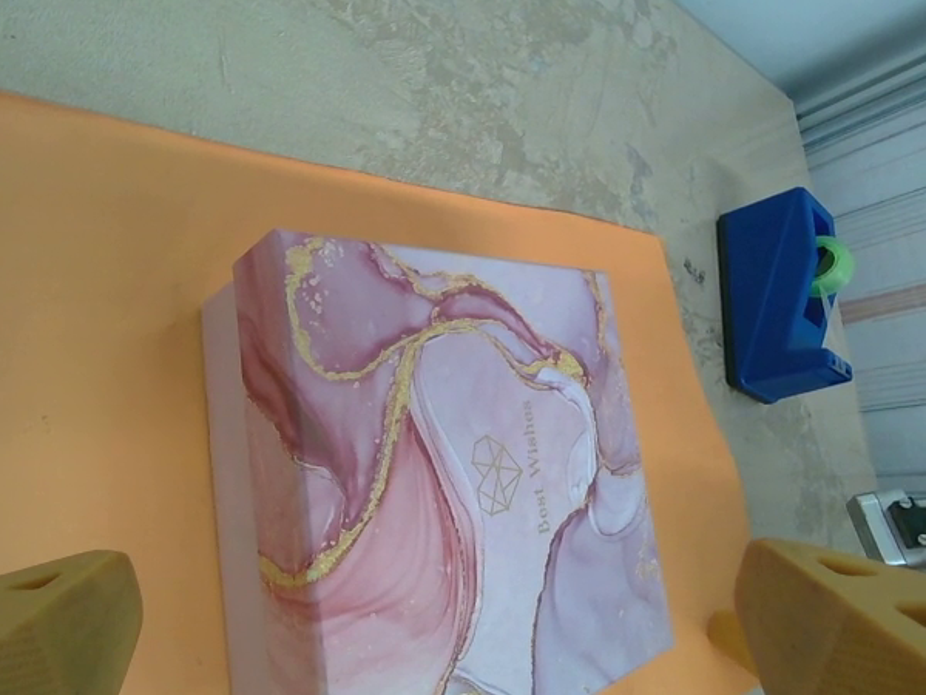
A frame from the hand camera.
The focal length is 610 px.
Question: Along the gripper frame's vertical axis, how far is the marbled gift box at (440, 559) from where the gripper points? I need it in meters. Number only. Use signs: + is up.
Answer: -0.056

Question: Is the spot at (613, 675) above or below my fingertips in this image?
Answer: below

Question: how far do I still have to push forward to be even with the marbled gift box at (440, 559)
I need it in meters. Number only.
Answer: 0.061

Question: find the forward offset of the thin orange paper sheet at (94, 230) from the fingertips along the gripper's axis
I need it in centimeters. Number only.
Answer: 12.5

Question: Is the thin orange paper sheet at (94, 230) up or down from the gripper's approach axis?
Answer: up

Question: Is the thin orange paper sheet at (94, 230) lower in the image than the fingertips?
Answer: no

